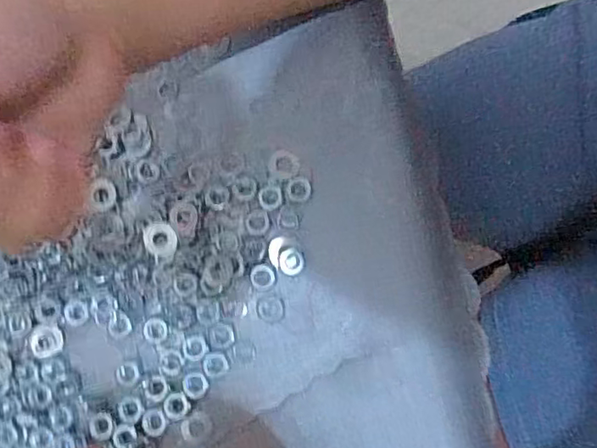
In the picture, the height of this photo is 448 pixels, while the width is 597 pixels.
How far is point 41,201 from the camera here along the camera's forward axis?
0.650 feet

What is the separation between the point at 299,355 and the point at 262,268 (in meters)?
0.05

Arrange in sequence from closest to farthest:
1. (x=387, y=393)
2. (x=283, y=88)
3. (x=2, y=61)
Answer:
(x=2, y=61) < (x=387, y=393) < (x=283, y=88)

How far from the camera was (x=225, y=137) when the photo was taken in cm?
31.0

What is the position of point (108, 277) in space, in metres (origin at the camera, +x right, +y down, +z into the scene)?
(-0.097, 0.027, 0.299)

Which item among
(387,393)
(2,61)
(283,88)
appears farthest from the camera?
(283,88)

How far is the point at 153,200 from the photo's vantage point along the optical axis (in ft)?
0.99

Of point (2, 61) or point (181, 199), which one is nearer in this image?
point (2, 61)

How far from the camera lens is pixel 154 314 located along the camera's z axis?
29.7cm

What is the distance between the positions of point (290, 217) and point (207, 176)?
0.05m

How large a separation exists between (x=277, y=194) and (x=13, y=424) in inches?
6.96

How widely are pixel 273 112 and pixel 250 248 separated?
7.3cm

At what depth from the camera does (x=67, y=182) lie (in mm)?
201

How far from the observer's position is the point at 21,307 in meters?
0.30

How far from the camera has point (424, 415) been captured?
0.920ft

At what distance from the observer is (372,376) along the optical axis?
0.28 metres

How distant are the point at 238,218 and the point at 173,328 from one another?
6.5 cm

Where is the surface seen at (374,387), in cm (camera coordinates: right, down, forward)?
(3.7, 8.0, 28.2)

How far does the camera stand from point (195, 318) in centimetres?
29.4

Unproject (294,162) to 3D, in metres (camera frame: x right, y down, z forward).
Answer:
(-0.002, -0.032, 0.303)

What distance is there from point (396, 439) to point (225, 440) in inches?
3.29

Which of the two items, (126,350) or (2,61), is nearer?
(2,61)
